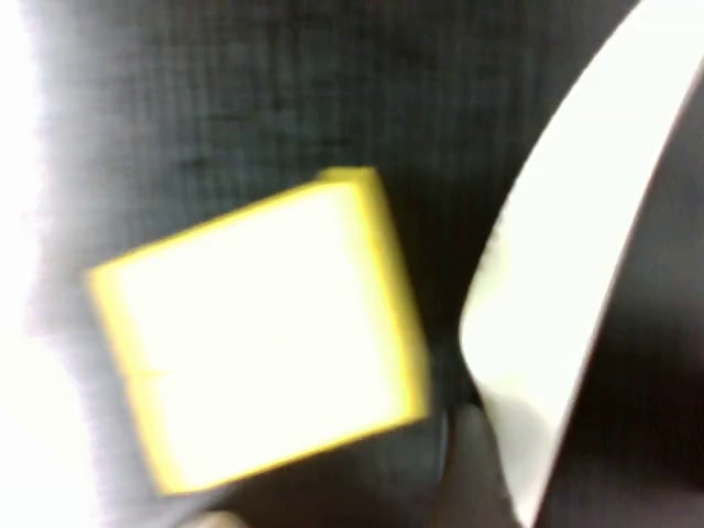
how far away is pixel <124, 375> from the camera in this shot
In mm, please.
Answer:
132 millimetres
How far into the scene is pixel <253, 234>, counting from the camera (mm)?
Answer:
98 millimetres
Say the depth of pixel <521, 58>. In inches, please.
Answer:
4.7 inches
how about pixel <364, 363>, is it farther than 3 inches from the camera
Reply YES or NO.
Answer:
YES
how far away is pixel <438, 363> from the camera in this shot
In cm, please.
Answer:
12.7 centimetres
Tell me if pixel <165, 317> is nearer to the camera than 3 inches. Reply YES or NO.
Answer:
NO
